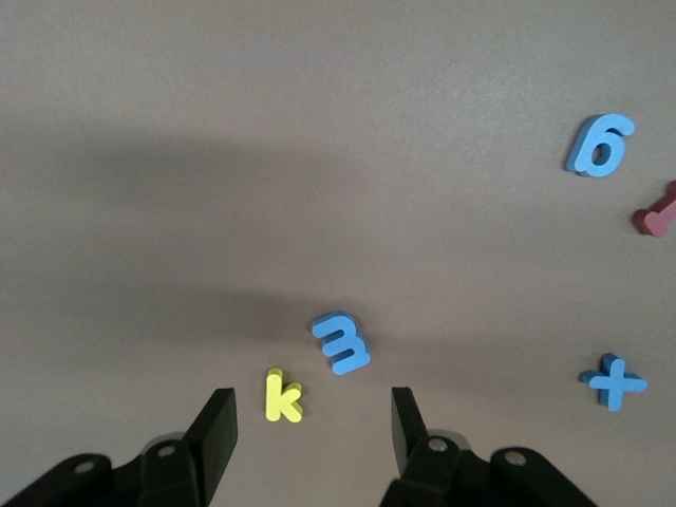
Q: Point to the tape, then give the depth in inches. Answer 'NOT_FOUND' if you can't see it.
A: NOT_FOUND
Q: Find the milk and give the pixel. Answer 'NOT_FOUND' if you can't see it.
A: NOT_FOUND
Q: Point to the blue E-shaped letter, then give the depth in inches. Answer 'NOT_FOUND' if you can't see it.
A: (341, 342), 9.5 in
